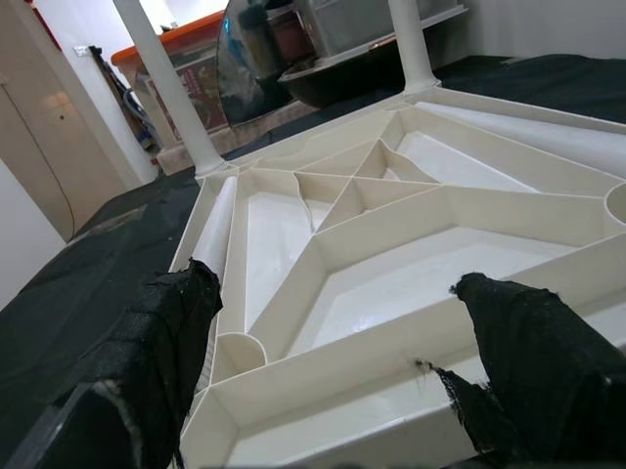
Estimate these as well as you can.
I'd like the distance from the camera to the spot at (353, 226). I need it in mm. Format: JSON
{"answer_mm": 291}
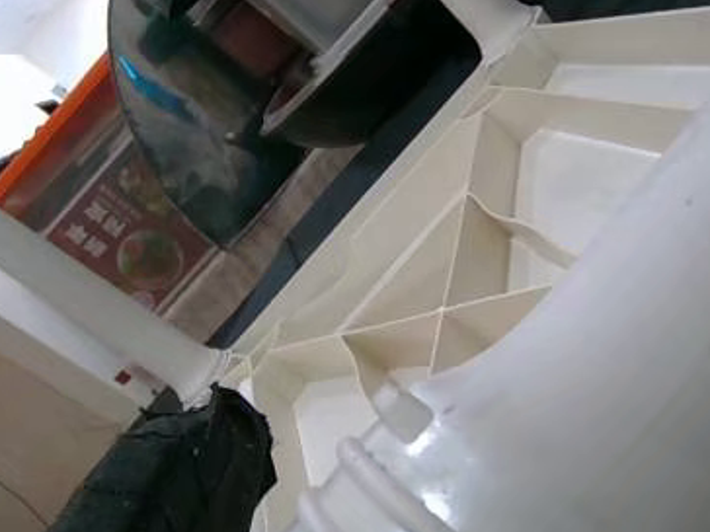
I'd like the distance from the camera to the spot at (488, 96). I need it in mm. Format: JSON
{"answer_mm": 524}
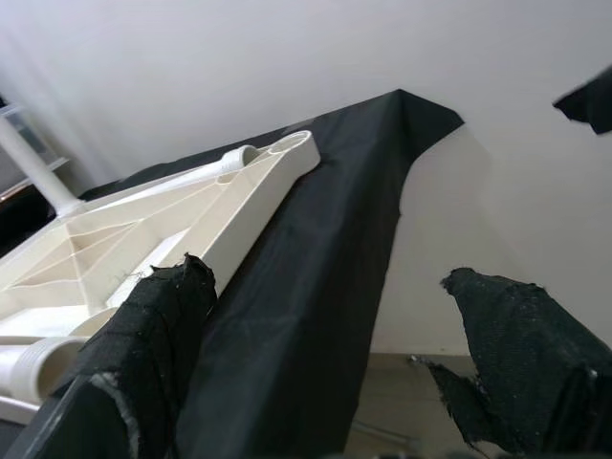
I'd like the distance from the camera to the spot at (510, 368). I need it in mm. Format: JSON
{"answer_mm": 78}
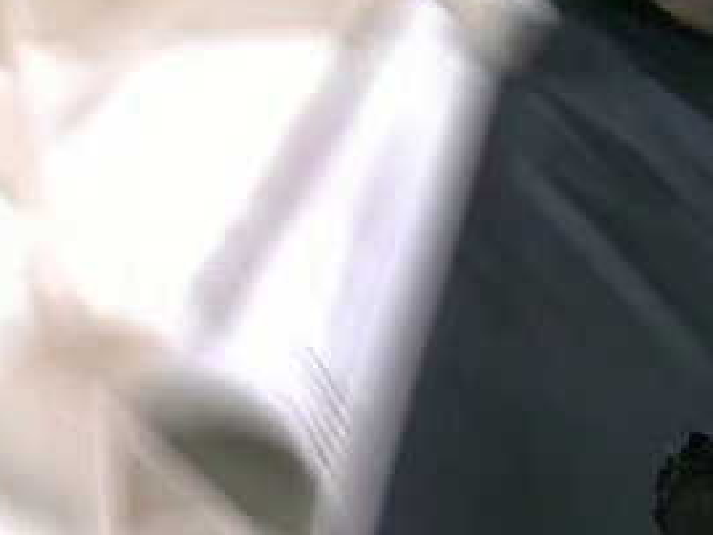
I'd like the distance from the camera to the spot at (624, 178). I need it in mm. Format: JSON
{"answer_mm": 572}
